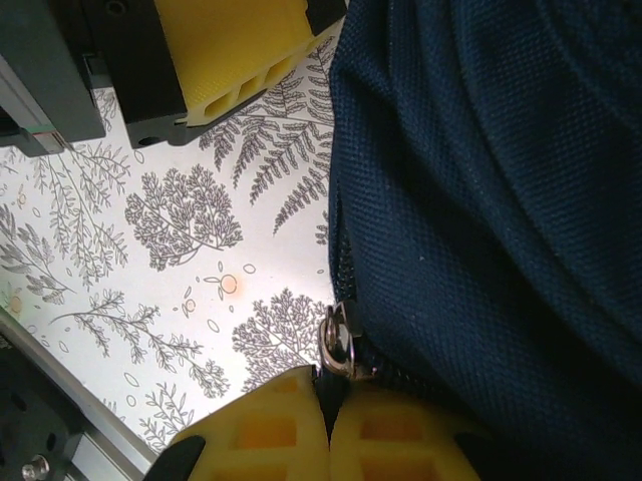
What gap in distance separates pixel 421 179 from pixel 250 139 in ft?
0.391

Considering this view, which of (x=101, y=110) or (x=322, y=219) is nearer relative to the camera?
(x=322, y=219)

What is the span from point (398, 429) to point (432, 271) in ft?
0.097

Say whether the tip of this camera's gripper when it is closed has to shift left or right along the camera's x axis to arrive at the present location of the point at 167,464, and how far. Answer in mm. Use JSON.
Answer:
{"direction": "left", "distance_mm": 24}

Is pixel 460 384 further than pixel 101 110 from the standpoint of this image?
No

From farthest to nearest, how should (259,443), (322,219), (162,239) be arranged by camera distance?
1. (162,239)
2. (322,219)
3. (259,443)

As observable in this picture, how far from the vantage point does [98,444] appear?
0.220 meters

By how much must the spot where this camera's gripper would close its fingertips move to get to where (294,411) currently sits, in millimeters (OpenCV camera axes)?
(-7, -4, -22)

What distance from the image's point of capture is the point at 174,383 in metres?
0.200

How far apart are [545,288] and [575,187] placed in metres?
0.019

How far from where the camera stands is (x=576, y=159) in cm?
7.0

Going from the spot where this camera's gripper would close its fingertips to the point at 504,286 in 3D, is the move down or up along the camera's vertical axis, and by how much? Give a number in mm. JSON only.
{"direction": "up", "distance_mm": 27}

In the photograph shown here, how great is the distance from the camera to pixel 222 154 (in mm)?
190

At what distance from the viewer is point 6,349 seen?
246mm

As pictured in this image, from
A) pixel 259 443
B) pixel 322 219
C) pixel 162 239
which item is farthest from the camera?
pixel 162 239

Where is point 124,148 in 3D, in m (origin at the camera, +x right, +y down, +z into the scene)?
(-0.110, -0.051, 0.215)

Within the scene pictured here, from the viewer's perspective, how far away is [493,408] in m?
0.073

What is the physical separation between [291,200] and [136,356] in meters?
0.123

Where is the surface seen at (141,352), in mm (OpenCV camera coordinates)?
(-97, 60, 208)

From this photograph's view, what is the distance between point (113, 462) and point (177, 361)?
0.251 ft

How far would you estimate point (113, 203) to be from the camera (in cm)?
21.7

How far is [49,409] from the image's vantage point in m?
0.221

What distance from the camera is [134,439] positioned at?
0.209 metres

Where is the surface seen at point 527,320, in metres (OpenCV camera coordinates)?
(0.038, 0.015, 0.073)

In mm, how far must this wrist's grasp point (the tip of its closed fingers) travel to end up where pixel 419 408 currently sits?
28

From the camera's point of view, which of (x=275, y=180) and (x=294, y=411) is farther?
(x=275, y=180)

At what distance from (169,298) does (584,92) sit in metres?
0.191
